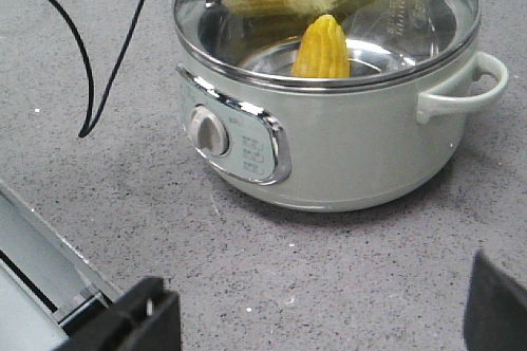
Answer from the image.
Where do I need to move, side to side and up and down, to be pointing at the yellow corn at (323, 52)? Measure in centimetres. right 0.6; up 0.8
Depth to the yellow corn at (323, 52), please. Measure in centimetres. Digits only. 43.6
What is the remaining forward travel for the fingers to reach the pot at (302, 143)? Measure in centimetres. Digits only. 23.9
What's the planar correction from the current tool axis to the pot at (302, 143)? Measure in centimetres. left 0.9; down 3.8
